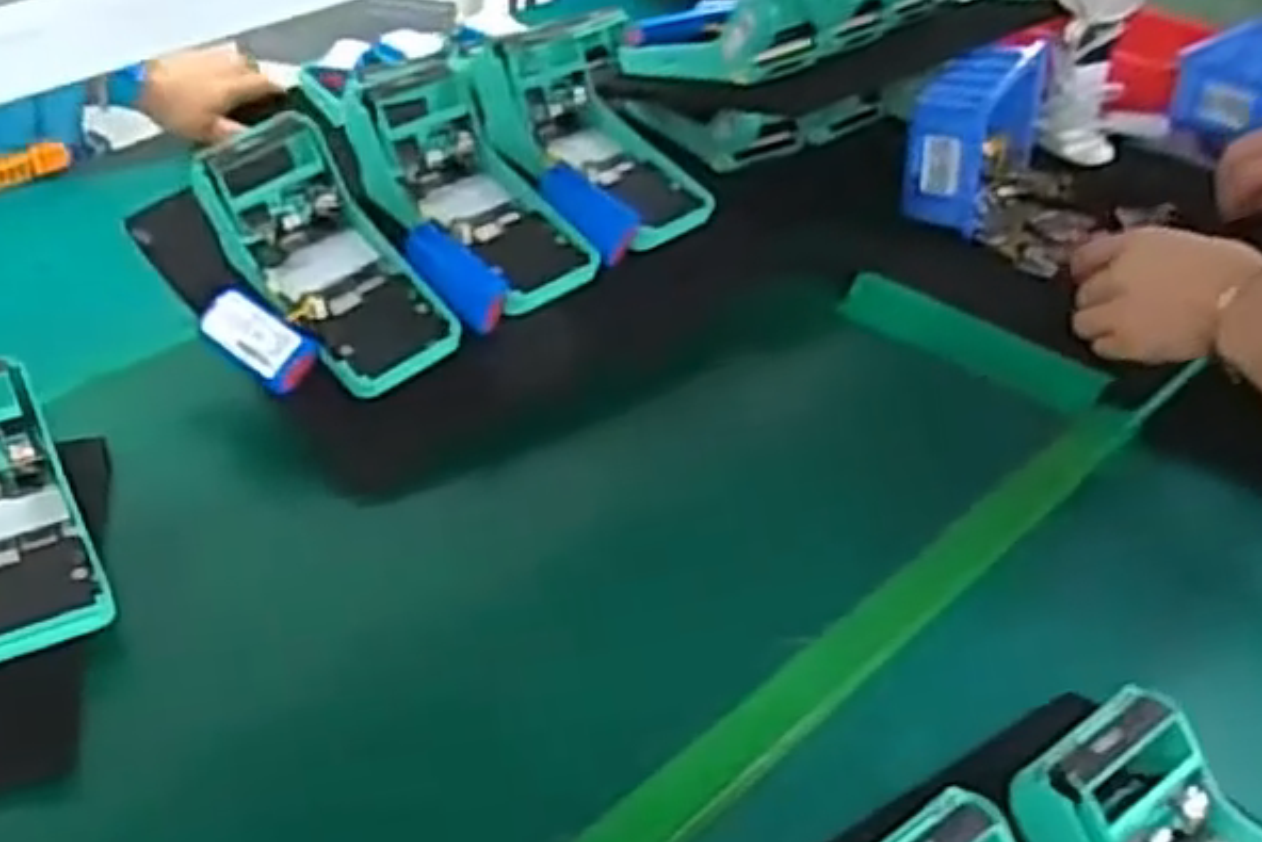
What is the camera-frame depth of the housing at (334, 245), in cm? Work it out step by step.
Opposite edges: (205, 151), (379, 398)
Physical size across the view ≈ 17.8 cm
Size in pixels = √((379 − 205)² + (398 − 151)²) = 302 px
Focal length ≈ 1250 px
Depth = focal length × physical size / size in pixels = 1250 × 17.8 / 302 = 73.7 cm
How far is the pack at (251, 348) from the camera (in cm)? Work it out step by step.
Opposite edges: (210, 303), (306, 378)
Physical size across the view ≈ 7.0 cm
Size in pixels = √((306 − 210)² + (378 − 303)²) = 122 px
Depth = focal length × physical size / size in pixels = 1250 × 7.0 / 122 = 71.7 cm
